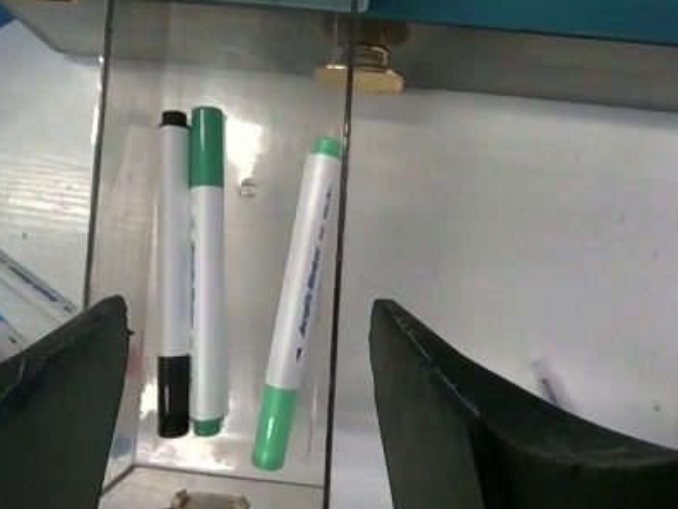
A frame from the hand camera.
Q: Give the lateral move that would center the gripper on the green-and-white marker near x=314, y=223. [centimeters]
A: For the green-and-white marker near x=314, y=223: 2.1 centimeters right.
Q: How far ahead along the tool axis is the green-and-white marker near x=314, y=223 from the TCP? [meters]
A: Still 0.078 meters.
